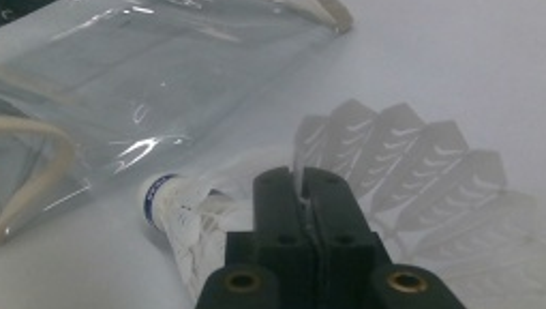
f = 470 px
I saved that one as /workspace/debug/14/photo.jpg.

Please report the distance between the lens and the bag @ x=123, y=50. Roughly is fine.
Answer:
It's 35 centimeters away.
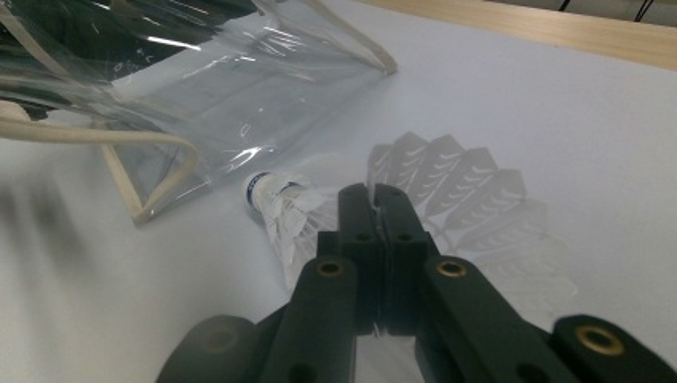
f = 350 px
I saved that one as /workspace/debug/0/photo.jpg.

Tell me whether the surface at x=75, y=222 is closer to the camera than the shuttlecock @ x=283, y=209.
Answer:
Nope.
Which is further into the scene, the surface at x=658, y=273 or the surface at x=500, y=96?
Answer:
The surface at x=500, y=96 is the farther one.
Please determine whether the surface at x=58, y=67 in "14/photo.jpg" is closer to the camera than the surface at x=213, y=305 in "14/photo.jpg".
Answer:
Nope.
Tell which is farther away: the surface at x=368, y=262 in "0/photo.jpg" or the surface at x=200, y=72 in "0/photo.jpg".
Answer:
I'd go with the surface at x=200, y=72 in "0/photo.jpg".
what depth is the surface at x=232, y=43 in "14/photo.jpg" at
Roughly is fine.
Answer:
The depth is 32 centimeters.
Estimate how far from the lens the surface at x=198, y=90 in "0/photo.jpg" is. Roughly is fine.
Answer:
Roughly 37 centimeters from the viewpoint.
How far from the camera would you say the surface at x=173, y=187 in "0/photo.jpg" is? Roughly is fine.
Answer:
The camera is 24 centimeters from the surface at x=173, y=187 in "0/photo.jpg".
